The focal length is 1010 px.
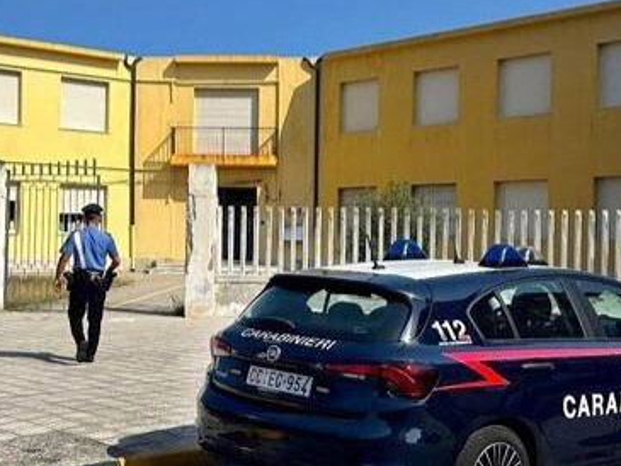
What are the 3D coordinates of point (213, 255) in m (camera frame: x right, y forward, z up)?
(-1.53, 15.91, -0.36)

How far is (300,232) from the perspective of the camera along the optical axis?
1654 centimetres

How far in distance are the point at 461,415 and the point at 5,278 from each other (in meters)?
12.4

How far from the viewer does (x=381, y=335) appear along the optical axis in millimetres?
5520

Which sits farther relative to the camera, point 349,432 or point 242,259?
point 242,259

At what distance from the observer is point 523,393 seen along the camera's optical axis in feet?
18.8

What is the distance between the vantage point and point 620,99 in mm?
23062

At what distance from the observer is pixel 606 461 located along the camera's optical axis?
6.23m

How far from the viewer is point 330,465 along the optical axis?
17.5 ft

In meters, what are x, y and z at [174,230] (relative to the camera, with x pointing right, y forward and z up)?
(-4.01, 29.73, 0.07)

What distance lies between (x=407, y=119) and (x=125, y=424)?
20.3 m

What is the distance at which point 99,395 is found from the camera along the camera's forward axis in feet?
29.2

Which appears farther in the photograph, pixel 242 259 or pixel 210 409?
pixel 242 259

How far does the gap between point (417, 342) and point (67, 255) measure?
6.00 metres

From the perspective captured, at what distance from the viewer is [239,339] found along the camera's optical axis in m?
6.10

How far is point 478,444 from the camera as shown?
548 cm

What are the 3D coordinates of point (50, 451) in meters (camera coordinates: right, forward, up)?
(-1.74, 6.75, -1.46)

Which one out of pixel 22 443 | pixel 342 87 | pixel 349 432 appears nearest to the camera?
pixel 349 432

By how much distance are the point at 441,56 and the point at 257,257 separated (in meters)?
12.2

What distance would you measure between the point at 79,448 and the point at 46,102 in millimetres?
22728

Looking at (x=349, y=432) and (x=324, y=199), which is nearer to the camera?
(x=349, y=432)

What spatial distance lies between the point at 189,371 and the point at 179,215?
1950cm

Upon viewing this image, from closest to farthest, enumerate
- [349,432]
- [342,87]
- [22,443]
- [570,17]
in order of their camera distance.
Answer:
[349,432] → [22,443] → [570,17] → [342,87]
